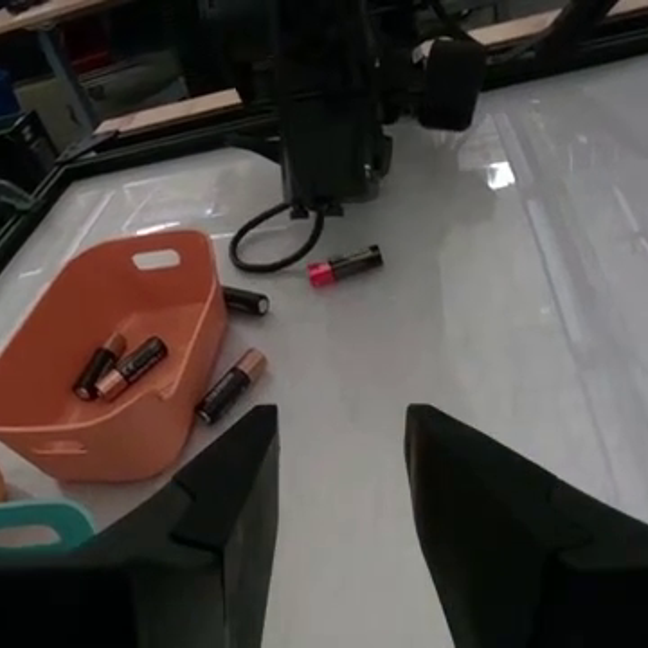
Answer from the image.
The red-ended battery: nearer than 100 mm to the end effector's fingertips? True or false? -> false
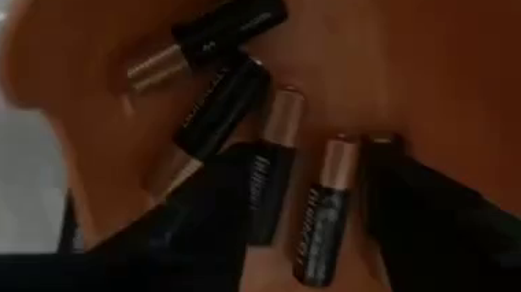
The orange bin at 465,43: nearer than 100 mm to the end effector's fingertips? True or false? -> true
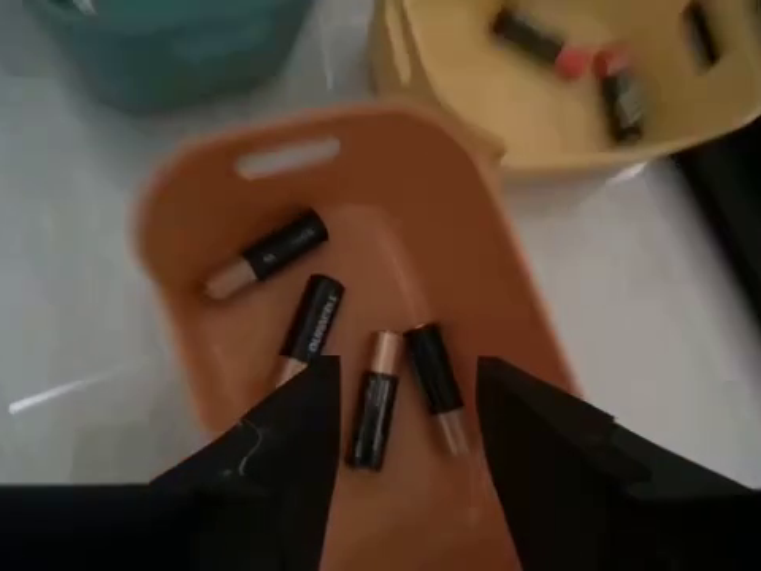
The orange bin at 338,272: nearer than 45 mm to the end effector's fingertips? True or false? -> false
